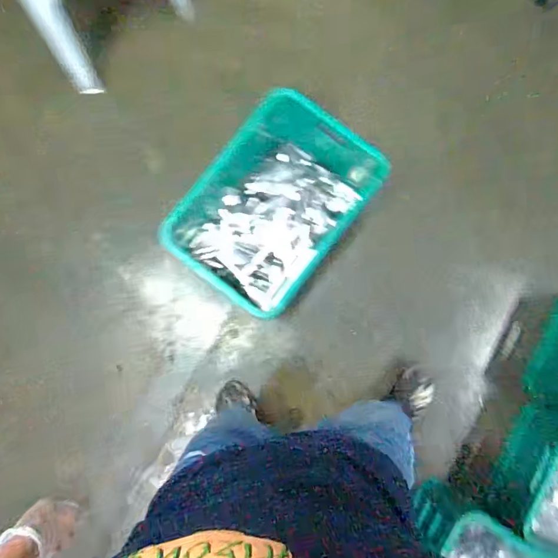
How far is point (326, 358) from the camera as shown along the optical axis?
1.462m

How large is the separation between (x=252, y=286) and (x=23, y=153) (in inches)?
34.12

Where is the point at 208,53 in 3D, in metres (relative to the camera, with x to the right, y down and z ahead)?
(-0.241, -0.775, 1.588)

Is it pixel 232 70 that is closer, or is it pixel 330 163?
pixel 330 163

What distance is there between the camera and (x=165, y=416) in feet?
5.015

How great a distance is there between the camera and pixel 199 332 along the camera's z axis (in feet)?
5.104

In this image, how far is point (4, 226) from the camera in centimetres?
151.0

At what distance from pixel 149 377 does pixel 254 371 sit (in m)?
0.366

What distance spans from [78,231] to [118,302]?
0.290 metres

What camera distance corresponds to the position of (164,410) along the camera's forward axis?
1.532m

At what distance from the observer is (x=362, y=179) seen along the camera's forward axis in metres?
1.446

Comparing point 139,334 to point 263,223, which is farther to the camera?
point 139,334

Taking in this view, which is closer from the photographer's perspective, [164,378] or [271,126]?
[271,126]

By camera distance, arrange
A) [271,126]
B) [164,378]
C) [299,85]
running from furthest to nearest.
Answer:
[299,85] → [164,378] → [271,126]

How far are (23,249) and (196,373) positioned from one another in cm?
72.8

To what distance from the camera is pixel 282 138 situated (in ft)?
4.740

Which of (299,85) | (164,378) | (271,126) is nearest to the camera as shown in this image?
(271,126)

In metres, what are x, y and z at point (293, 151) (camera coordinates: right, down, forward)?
(0.046, -0.407, 1.478)

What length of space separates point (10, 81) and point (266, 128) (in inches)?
31.13

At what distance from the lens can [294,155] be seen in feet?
4.885

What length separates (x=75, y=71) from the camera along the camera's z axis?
149.9 cm

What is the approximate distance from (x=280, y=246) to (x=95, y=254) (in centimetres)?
72.7

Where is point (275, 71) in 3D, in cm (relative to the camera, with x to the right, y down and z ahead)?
(-1.4, -76.8, 171.4)
